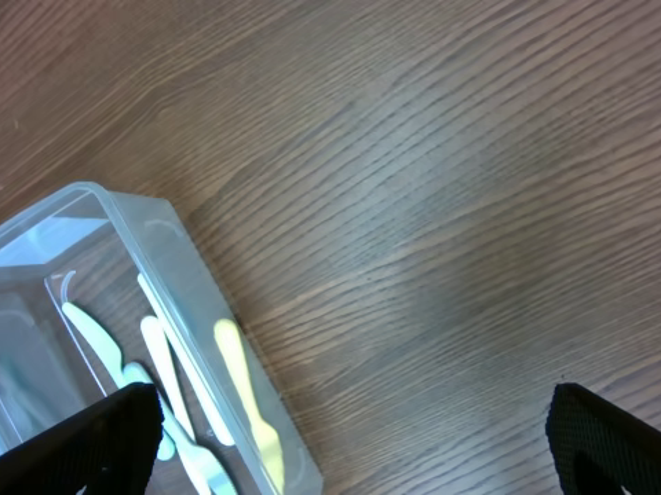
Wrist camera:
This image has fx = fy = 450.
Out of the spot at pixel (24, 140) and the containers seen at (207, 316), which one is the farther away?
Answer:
spot at pixel (24, 140)
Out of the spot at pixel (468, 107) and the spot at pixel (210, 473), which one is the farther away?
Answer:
spot at pixel (210, 473)
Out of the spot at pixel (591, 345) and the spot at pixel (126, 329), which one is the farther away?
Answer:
spot at pixel (126, 329)
